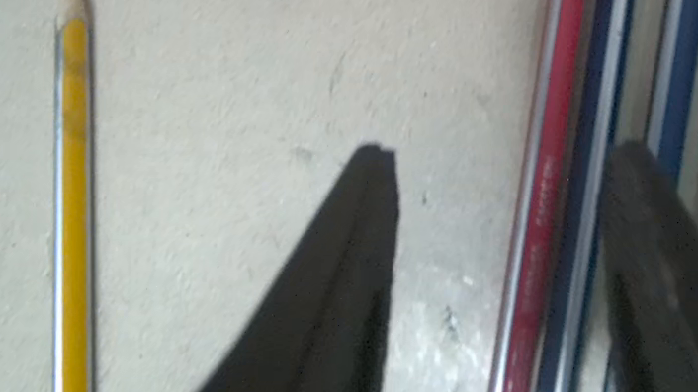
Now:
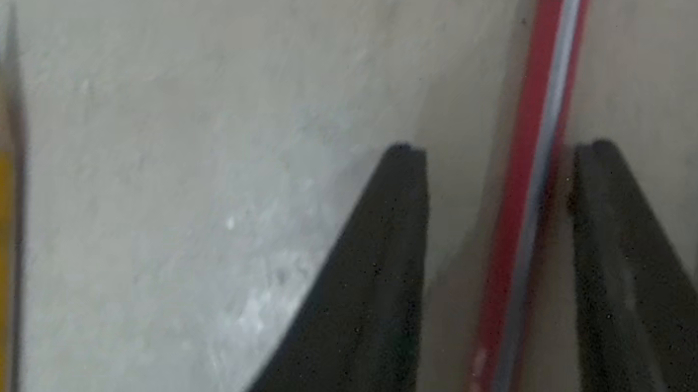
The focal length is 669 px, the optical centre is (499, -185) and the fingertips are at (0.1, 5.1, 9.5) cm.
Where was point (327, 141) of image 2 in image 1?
out of view
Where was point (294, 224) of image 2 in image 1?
[248, 49]
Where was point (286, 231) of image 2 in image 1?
[244, 54]
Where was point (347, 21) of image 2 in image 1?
out of view
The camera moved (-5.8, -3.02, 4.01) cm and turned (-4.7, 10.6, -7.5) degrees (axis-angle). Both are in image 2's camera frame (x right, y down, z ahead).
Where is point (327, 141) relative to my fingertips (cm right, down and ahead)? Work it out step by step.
In image 1: out of view, so can't triangulate
Depth ≈ 10.2 cm
Right of the camera ≈ -2.6 cm
Down from the camera ≈ 4.6 cm
From the fingertips = (right, down, depth) - fingertips = (-2.6, 4.6, 10.2) - (0.1, 5.1, 9.5) = (-2.7, -0.5, 0.7) cm
Would closing now pinch that exact spot? maybe
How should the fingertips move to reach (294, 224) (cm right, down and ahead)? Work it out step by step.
In image 1: (248, 49)
Lens distortion: small
With the camera's turn undone = (248, 49) rotated by (4.7, -10.6, 7.5) degrees = (75, -37)
Parallax in y = -37 - 224 = -261 px
Pixels from centre = -37 - (-185) = 148 px
Depth = (focal length × move down - pixels from centre × move ahead) / parallax = (669 × (-3.02) - 148 × 4.01) / (-261) = (-2020.38 - 593.48) / (-261) = -2613.86 / (-261) = 10.0 cm
Right of the camera ≈ -3.1 cm
Down from the camera ≈ 5.7 cm
From the fingertips = (right, down, depth) - fingertips = (-3.1, 5.7, 10.0) - (0.1, 5.1, 9.5) = (-3.2, 0.6, 0.5) cm
Would closing now pinch that exact spot? maybe
